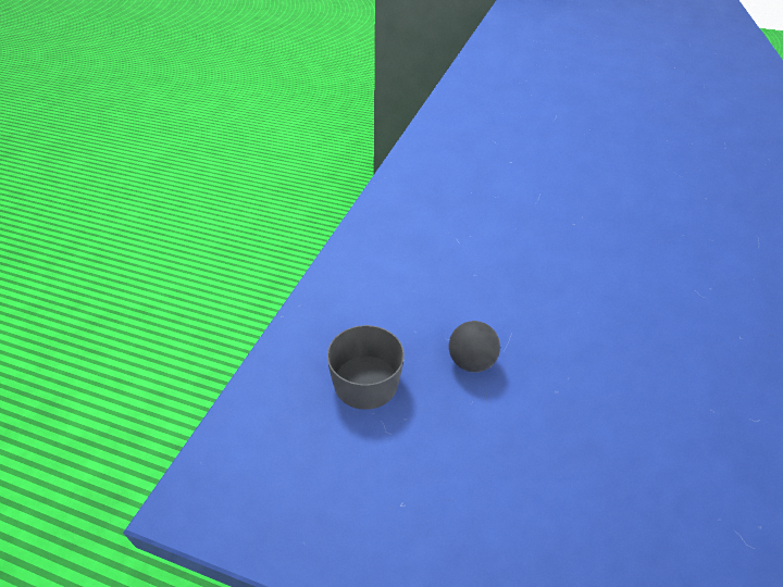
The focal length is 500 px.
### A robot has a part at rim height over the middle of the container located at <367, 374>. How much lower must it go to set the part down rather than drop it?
About 3 centimetres

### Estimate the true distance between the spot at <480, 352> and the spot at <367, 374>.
About 10 centimetres

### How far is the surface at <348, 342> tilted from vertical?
About 5°

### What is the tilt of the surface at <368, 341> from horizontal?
About 85°

